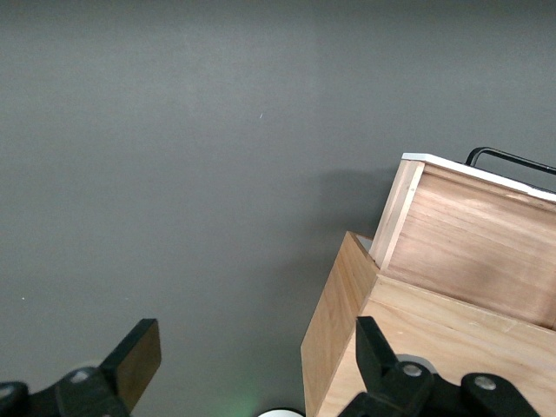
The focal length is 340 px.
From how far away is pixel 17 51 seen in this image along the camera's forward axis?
21.81 inches

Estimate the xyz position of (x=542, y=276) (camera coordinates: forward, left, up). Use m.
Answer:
(0.501, -0.393, -0.097)

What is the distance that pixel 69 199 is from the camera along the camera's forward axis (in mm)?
610

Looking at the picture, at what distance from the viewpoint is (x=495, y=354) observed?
1.421 ft

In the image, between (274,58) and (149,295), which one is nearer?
(274,58)

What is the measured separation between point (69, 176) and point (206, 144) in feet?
0.844

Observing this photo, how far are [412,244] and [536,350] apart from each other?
0.199m

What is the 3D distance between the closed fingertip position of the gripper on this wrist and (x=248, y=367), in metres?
0.585

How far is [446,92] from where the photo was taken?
56.1cm

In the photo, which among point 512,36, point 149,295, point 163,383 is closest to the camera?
point 512,36

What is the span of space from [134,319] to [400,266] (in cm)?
51.4

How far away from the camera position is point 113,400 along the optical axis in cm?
8.8

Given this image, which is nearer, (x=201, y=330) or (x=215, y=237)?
(x=215, y=237)

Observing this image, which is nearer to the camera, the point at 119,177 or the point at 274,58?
the point at 274,58

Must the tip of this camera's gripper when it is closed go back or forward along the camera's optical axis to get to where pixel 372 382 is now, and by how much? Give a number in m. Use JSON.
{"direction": "back", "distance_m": 0.040}

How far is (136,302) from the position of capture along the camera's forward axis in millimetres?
656

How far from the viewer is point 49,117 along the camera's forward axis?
0.577m

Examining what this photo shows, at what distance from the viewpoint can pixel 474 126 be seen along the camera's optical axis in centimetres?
57.3

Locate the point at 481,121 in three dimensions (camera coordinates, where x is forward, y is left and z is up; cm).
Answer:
(57.1, -34.4, 15.6)

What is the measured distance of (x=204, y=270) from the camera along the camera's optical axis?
0.638 meters

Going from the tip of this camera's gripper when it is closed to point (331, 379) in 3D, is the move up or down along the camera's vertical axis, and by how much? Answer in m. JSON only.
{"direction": "down", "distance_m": 0.162}

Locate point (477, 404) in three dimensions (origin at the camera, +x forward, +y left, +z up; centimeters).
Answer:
(9.0, -5.3, -5.2)

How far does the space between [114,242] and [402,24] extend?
62.9 cm

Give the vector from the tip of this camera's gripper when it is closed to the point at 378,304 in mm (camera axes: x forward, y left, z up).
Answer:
(255, -132, -53)

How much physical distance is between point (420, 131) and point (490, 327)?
324mm

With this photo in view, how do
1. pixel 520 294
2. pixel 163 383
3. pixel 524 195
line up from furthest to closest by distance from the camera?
pixel 163 383 → pixel 520 294 → pixel 524 195

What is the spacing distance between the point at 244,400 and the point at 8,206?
0.596 metres
